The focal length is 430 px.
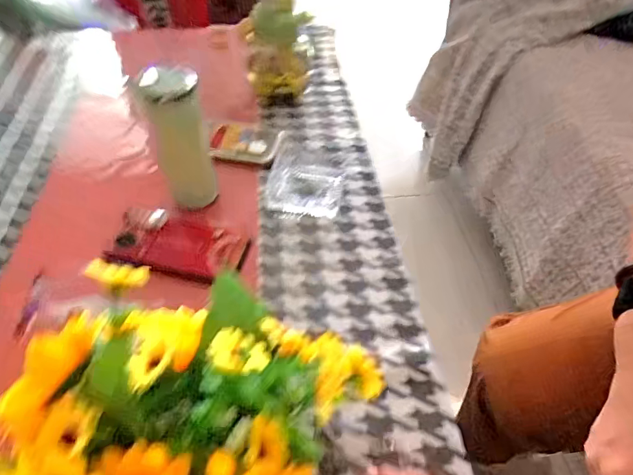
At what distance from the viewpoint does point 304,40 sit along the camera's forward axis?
0.70 meters

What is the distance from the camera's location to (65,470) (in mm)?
221

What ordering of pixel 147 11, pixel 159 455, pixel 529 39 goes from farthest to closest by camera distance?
pixel 147 11 → pixel 529 39 → pixel 159 455

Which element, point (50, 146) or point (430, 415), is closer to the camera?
point (430, 415)

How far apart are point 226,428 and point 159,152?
1.274 ft

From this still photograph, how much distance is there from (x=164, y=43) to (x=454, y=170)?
2.453 ft

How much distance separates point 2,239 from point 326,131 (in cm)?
45.4

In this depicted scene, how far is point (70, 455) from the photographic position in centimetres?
22.7

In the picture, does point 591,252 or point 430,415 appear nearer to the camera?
point 430,415

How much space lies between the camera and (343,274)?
19.97 inches

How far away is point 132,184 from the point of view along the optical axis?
53.4 centimetres

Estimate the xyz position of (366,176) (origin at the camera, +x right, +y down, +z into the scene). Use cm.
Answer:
(7.1, -8.7, 62.1)

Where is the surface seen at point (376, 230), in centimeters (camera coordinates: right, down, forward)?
(7.7, -0.9, 55.2)

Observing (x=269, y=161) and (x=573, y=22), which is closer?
(x=269, y=161)

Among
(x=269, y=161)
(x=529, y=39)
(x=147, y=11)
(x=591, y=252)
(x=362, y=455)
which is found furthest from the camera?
(x=147, y=11)

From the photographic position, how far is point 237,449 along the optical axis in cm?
22.5

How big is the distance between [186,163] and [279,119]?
0.19 meters

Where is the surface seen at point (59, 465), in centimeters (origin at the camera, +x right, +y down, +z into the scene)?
(-13.4, 11.9, 22.4)

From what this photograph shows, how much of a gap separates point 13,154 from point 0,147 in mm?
27

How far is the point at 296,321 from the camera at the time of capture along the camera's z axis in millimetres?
465

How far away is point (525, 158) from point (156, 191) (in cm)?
68.0

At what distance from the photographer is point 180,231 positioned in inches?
20.73

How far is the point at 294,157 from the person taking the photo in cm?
62.1
